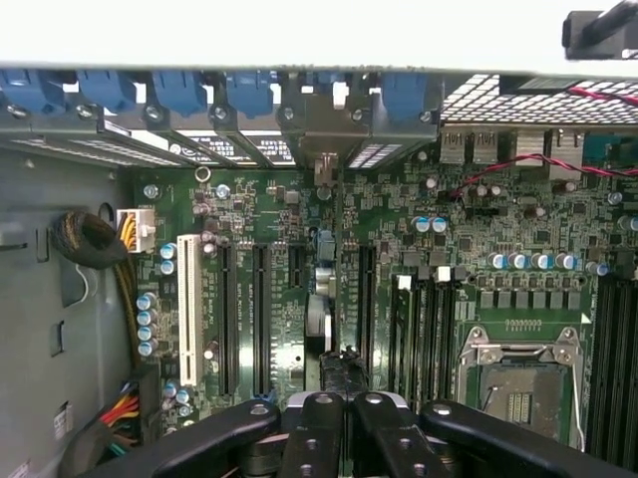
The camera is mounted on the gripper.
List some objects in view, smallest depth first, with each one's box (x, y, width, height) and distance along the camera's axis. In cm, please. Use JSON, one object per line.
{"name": "blue plastic clip", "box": [0, 69, 66, 46], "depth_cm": 10.3}
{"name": "blue plastic clip", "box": [153, 71, 54, 47], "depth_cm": 10.4}
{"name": "blue plastic clip", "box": [226, 71, 47, 48], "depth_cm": 10.5}
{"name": "blue plastic clip", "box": [77, 70, 60, 44], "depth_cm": 10.5}
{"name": "blue plastic clip", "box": [381, 73, 46, 48], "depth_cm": 10.6}
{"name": "blue plastic clip", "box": [313, 71, 32, 23], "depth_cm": 11.0}
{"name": "black cable bundle", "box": [52, 211, 76, 59], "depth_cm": 16.8}
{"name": "white power connector", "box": [117, 209, 39, 44], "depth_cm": 20.8}
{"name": "white PCI slot", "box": [176, 235, 27, 151], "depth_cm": 21.6}
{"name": "blue capacitor", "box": [160, 243, 17, 17], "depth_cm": 22.2}
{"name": "blue capacitor", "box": [137, 309, 20, 17], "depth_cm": 22.3}
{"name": "blue capacitor", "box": [136, 292, 21, 19], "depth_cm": 22.4}
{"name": "black expansion slot", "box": [288, 244, 19, 45], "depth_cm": 22.6}
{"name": "black memory slot", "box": [357, 246, 19, 130], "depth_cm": 22.7}
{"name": "black memory slot", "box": [252, 245, 20, 149], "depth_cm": 22.9}
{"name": "green motherboard", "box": [135, 158, 501, 289], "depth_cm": 23.0}
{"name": "black expansion slot", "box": [216, 244, 23, 151], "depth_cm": 23.2}
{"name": "black memory slot", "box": [437, 283, 20, 116], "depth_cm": 23.4}
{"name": "black memory slot", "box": [421, 281, 18, 122], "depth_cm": 23.5}
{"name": "black expansion slot", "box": [586, 277, 52, 194], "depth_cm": 23.9}

